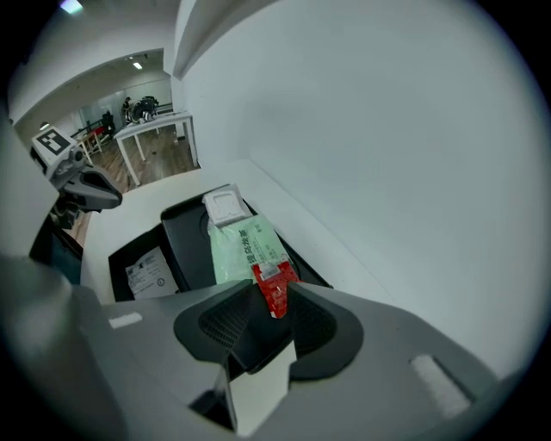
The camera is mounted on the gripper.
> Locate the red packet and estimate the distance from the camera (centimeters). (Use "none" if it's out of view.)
(276,289), 14 cm
